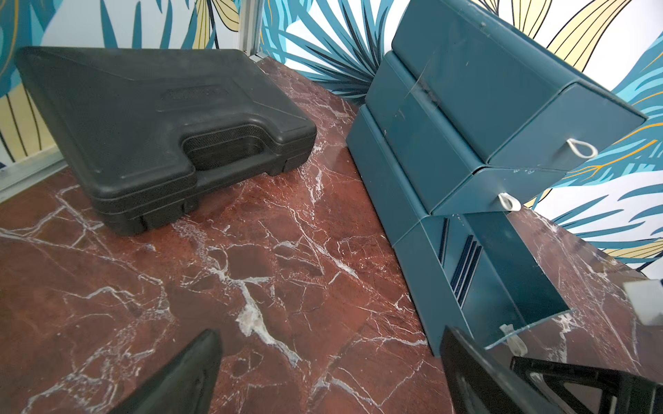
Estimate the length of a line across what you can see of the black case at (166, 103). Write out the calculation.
Real size ≈ 23.3 cm
Edges: (61, 150), (256, 65)
Apparent size = √((256 - 61)² + (150 - 65)²) = 213 px
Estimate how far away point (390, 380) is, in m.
0.222
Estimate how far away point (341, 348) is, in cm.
22.3
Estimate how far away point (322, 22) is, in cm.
47.5
